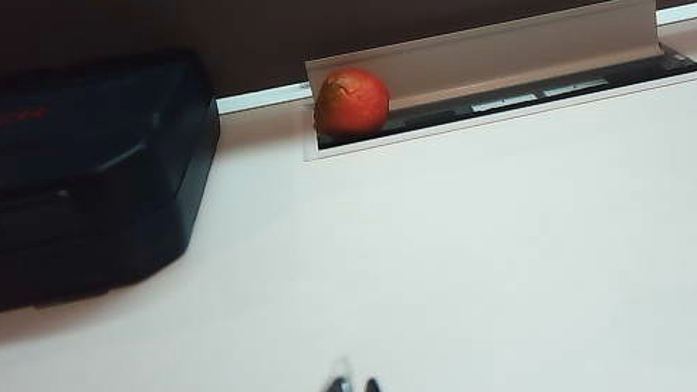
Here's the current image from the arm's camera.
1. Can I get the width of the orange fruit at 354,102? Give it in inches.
2.7 inches.
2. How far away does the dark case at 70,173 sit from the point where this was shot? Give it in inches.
15.6 inches.
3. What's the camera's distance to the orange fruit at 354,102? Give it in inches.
22.8 inches.
